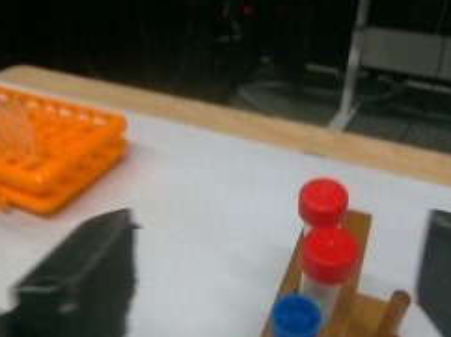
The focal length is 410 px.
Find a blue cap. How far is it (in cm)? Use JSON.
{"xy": [295, 315], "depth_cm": 13.6}
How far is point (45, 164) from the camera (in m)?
0.341
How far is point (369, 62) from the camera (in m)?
1.625
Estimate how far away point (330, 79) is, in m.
2.121
